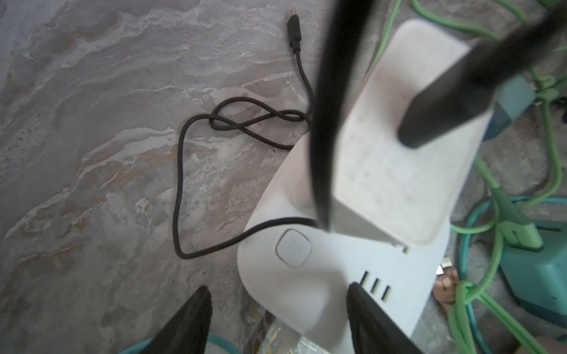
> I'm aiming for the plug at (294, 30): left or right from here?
right
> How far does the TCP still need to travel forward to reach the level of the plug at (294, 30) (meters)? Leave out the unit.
0.111
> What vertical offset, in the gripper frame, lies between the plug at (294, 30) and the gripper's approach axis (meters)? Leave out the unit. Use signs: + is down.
-0.114
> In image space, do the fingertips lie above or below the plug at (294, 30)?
below
